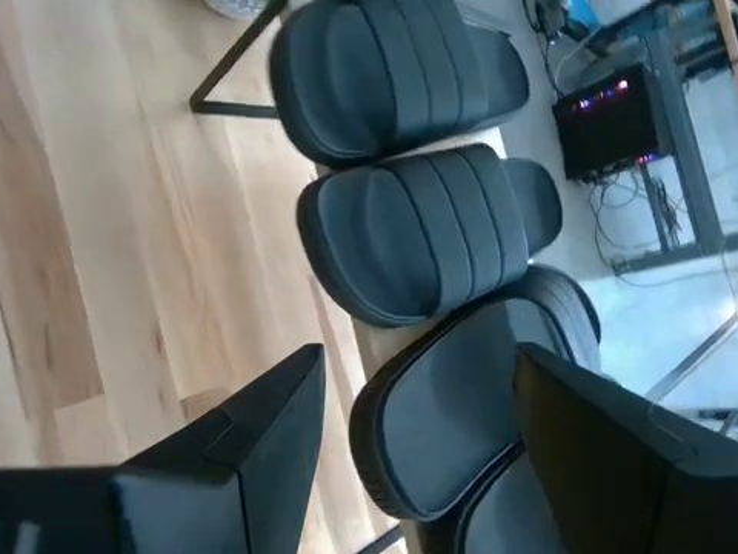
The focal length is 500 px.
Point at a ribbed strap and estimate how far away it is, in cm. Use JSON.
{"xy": [458, 193], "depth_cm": 29.5}
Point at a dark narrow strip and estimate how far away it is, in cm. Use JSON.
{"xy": [681, 371], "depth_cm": 327.9}
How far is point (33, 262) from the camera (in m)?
0.31
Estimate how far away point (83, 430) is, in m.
0.31
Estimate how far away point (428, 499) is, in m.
0.25
